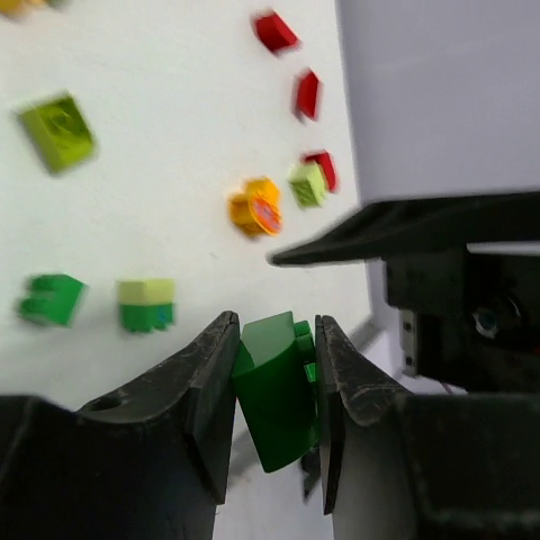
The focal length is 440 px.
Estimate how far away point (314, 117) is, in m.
0.63
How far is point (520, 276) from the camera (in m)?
0.20
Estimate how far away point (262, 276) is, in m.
0.55
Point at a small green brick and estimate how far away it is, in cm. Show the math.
Location: (53, 293)
Edges: (41, 323), (60, 275)
Apparent size = sqrt((60 - 41)^2 + (323 - 275)^2) = 52 px
Real size ≈ 3.4 cm
Distance from the camera = focal length * real size / apparent size = 440 * 3.4 / 52 = 28.8 cm
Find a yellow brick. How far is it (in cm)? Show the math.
Location: (136, 291)
Edges: (117, 292), (173, 292)
Apparent size = 173 - 117 = 56 px
Real size ≈ 4.5 cm
Distance from the camera = focal length * real size / apparent size = 440 * 4.5 / 56 = 35.4 cm
